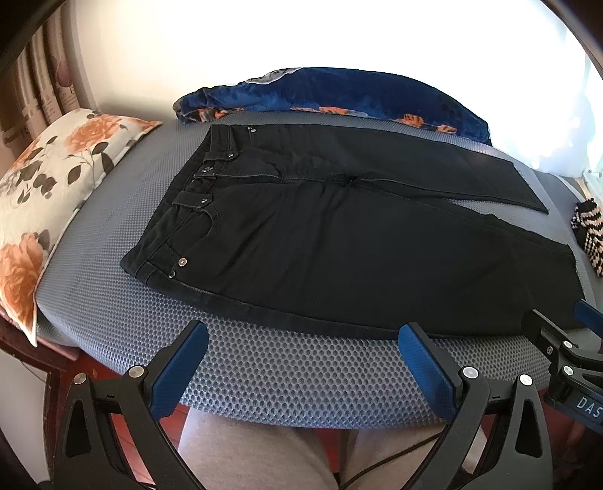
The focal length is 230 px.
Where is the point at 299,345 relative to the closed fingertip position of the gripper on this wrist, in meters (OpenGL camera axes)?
(0.000, -0.051, -0.088)

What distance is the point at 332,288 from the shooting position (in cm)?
24.5

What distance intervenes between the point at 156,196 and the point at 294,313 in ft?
1.06

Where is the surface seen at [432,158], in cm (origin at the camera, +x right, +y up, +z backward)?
(26.6, 19.8, -39.0)

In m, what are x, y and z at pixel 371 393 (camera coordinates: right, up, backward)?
(0.066, -0.124, -0.182)

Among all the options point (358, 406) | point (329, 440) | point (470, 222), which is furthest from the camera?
point (470, 222)

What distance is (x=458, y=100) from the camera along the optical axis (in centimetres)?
42.6

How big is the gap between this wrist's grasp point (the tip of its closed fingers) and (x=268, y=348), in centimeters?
10.6

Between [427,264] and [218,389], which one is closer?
[218,389]

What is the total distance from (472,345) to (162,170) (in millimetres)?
595

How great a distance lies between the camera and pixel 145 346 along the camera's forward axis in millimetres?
212

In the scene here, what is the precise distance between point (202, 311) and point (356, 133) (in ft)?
1.45

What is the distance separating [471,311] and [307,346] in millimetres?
194

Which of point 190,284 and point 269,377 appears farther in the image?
point 190,284

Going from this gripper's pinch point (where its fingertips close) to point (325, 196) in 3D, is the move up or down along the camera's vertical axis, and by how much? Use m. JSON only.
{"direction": "up", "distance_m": 0.118}

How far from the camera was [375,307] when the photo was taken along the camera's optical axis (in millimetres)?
231

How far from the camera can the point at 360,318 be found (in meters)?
0.23

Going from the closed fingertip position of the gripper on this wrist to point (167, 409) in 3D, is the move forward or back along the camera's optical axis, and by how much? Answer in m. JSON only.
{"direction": "back", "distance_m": 0.070}

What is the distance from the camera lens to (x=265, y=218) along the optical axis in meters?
0.29

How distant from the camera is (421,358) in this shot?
0.08m

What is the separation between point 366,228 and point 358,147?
0.21 meters

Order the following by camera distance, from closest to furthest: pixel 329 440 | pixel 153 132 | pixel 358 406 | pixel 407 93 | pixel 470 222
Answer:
pixel 358 406 < pixel 329 440 < pixel 470 222 < pixel 407 93 < pixel 153 132

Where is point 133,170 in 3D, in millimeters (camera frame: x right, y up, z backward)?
(-390, 204, -426)

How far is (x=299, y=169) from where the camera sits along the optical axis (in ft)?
1.17

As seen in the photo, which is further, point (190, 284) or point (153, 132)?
point (153, 132)

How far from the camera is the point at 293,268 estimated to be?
259mm

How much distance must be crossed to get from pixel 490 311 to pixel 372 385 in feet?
0.57
